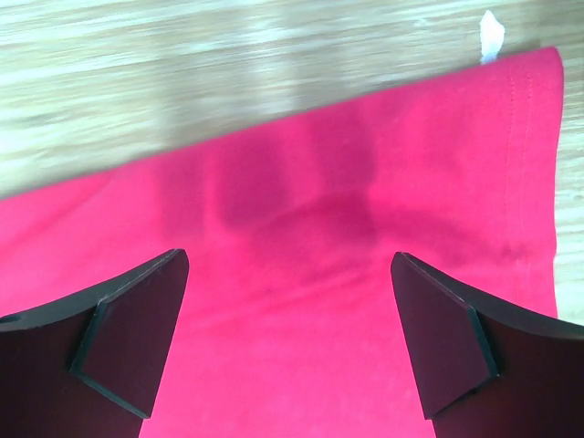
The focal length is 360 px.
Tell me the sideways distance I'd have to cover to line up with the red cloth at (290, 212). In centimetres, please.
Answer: 0.1 centimeters right.
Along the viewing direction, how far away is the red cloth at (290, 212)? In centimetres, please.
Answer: 18.7 centimeters.
